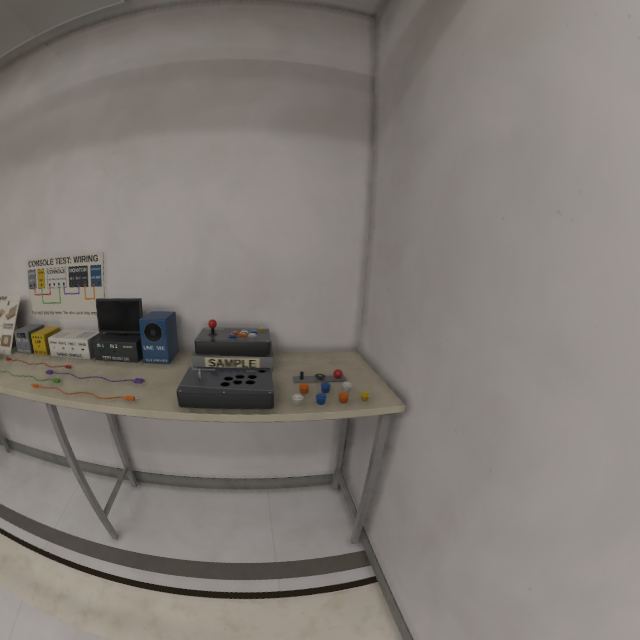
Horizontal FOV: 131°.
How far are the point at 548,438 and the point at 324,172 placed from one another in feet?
3.804

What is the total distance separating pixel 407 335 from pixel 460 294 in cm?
27.7

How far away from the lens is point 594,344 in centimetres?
26.9

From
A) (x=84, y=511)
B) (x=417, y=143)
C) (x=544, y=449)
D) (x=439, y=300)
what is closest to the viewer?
(x=544, y=449)

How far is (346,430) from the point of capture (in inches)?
55.14

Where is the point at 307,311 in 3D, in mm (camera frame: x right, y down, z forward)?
(-54, -36, 1201)

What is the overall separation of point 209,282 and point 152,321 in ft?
0.943

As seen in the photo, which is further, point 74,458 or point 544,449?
point 74,458

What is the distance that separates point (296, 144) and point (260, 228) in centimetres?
39.6

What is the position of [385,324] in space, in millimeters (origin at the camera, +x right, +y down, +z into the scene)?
(240, 16, 1011)

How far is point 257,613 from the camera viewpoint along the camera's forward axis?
0.650m

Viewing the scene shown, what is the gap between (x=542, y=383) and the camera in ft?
1.196

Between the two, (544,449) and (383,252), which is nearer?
(544,449)

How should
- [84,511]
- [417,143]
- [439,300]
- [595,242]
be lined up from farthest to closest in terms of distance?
[84,511]
[417,143]
[439,300]
[595,242]

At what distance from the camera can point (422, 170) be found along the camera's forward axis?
72.6 centimetres

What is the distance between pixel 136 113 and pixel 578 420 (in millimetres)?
1701

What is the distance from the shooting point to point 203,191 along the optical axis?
0.989 m

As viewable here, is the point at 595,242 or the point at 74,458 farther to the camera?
the point at 74,458

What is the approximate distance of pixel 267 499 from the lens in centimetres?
131.9

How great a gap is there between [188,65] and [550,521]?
1.875 metres

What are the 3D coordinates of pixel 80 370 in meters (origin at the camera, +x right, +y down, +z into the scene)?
(-0.917, 0.193, 0.789)

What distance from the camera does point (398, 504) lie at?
809mm

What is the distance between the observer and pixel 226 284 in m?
1.104
